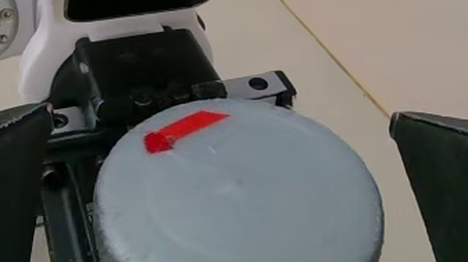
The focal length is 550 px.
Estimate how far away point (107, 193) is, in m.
0.092
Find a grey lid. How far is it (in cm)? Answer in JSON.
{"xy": [236, 218], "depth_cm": 8.8}
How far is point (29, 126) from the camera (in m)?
0.087
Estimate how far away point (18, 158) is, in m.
0.081
